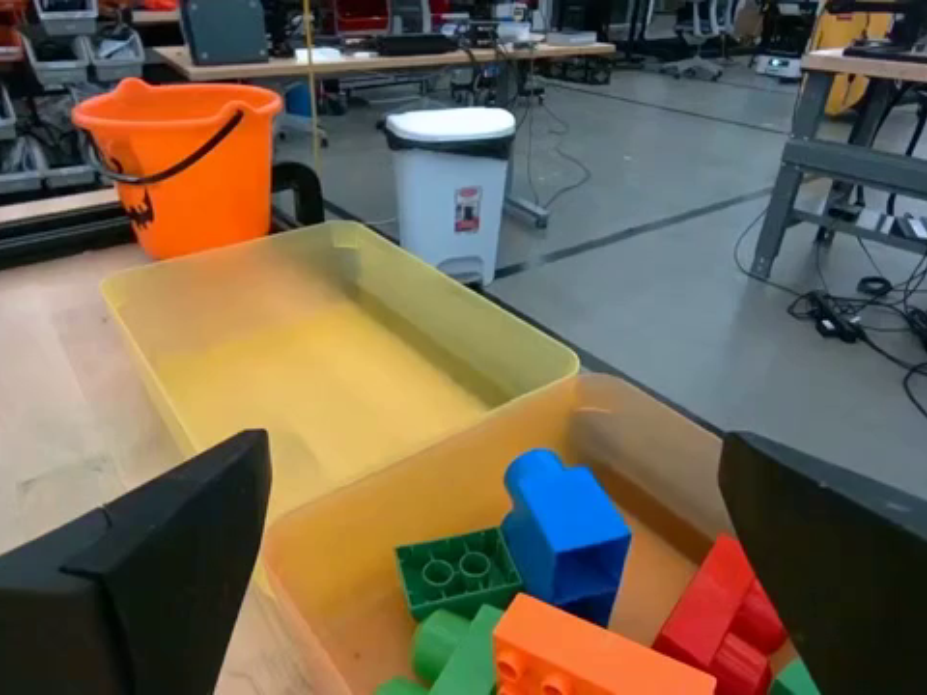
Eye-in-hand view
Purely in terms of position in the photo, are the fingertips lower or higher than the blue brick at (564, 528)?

higher

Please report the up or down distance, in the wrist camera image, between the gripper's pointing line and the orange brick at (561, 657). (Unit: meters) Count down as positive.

0.100

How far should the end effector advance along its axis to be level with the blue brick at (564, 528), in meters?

0.098

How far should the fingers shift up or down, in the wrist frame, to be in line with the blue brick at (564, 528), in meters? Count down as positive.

0.087

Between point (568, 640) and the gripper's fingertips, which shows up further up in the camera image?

the gripper's fingertips

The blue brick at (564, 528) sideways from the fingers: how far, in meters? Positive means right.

0.035

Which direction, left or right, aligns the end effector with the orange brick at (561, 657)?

right

